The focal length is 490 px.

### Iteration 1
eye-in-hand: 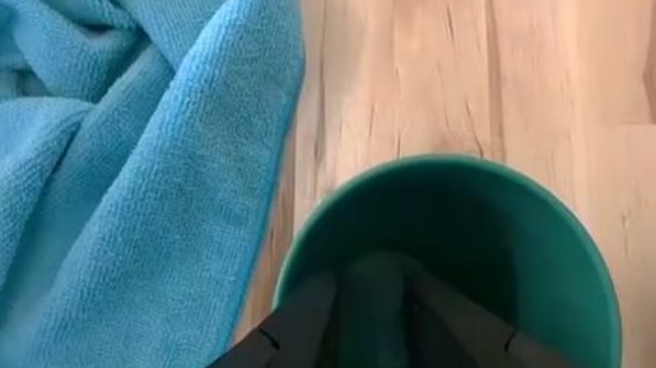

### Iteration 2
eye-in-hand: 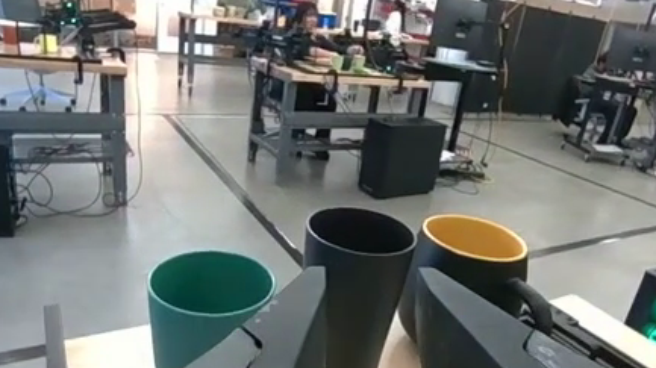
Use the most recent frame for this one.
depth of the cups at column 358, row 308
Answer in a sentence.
From the lens, the cups at column 358, row 308 are about 32.0 centimeters away.

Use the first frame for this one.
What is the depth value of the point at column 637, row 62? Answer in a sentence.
The distance between the lens and the point at column 637, row 62 is 23.5 centimeters.

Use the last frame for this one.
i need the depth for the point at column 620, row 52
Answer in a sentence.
The distance from the camera to the point at column 620, row 52 comes out to 572.1 centimeters.

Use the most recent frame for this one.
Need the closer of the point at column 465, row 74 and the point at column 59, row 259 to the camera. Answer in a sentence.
The nearer to the camera, of the point at column 465, row 74 and the point at column 59, row 259, is the point at column 59, row 259.

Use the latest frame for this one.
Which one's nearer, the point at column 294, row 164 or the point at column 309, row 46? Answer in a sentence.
From the camera's viewpoint, the closer of the point at column 294, row 164 and the point at column 309, row 46 is the point at column 309, row 46.

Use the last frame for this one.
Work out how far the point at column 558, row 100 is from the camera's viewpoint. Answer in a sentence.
The point at column 558, row 100 is at a depth of 633.6 centimeters.

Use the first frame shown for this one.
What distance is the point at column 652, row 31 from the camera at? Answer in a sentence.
The point at column 652, row 31 appears at a camera distance of 23.9 centimeters.

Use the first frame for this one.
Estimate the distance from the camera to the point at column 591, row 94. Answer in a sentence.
The camera sees the point at column 591, row 94 at a depth of 23.1 centimeters.

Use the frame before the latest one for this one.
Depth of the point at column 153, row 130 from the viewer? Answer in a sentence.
The depth of the point at column 153, row 130 is 19.0 centimeters.

